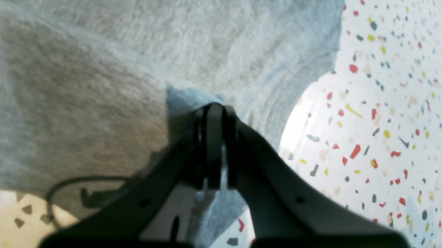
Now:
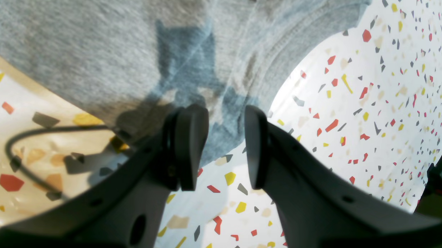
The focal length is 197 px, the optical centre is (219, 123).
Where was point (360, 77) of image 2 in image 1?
[363, 102]
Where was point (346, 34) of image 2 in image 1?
[334, 72]
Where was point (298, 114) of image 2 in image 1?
[317, 149]
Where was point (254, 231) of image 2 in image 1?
out of view
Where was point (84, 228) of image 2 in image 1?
on the gripper
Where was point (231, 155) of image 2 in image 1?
hidden
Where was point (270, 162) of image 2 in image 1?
on the gripper
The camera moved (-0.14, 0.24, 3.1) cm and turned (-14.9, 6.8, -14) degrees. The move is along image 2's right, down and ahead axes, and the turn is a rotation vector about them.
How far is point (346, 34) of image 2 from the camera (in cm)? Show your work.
Same point in image 1: (334, 72)
Lens distortion: small
Without the rotation = (334, 72) rotated by (14.9, -6.8, 14) degrees = (328, 47)
Disparity in x = 328 − 346 = -18 px
Pixels from centre = 328 − 219 = 109 px
Depth = (focal length × move right − pixels from centre × move ahead) ÷ disparity = (197 × (-0.14) − 109 × 3.1) ÷ (-18) = (-27.58 − 337.9) ÷ (-18) = -365.48 ÷ (-18) = 20.3 cm
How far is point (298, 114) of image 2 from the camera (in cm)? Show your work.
Same point in image 1: (317, 149)
Lens distortion: small
Without the rotation = (317, 149) rotated by (14.9, -6.8, 14) degrees = (286, 117)
Disparity in x = 286 − 298 = -12 px
Pixels from centre = 286 − 219 = 67 px
Depth = (focal length × move right − pixels from centre × move ahead) ÷ disparity = (197 × (-0.14) − 67 × 3.1) ÷ (-12) = (-27.58 − 207.7) ÷ (-12) = -235.28 ÷ (-12) = 19.6 cm
